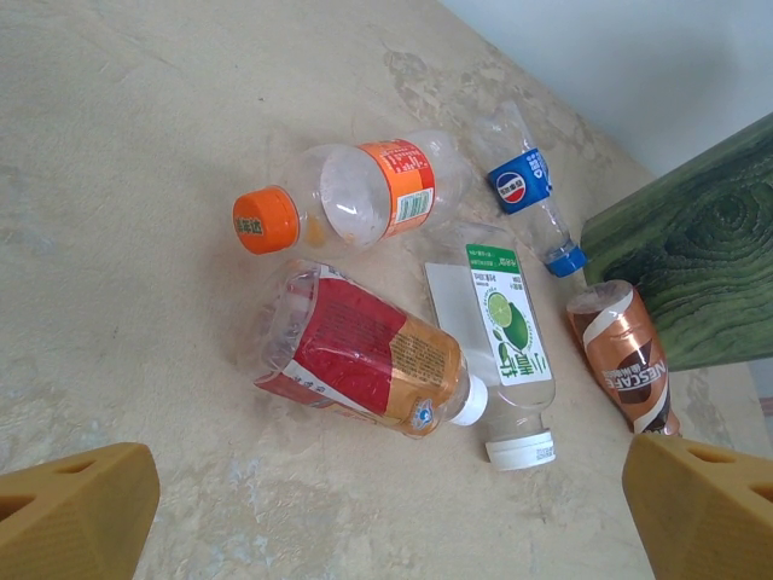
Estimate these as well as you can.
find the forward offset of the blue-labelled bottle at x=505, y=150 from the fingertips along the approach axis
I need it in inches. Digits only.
13.6
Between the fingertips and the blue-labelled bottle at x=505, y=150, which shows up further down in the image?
the fingertips
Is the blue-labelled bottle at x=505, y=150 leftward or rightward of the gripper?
right
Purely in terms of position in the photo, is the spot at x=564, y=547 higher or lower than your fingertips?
lower
